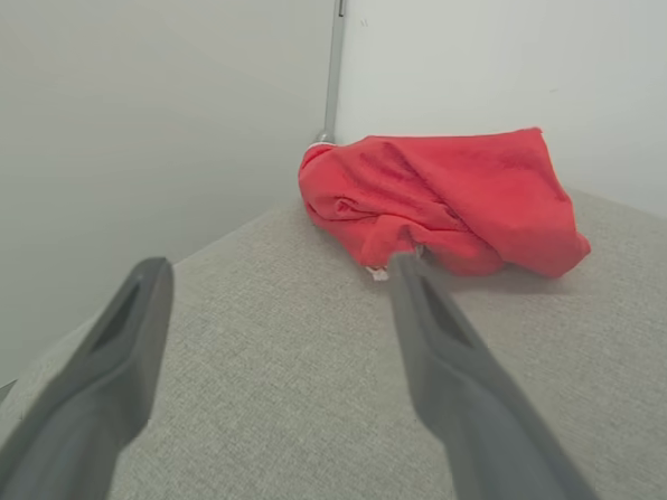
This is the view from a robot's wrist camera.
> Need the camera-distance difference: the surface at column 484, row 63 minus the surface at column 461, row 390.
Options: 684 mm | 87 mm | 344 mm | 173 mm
684 mm
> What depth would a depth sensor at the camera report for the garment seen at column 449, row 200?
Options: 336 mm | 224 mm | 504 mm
336 mm
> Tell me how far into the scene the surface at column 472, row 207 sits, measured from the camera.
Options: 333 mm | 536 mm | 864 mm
333 mm
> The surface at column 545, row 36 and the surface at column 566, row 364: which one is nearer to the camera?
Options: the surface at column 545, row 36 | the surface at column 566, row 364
the surface at column 566, row 364
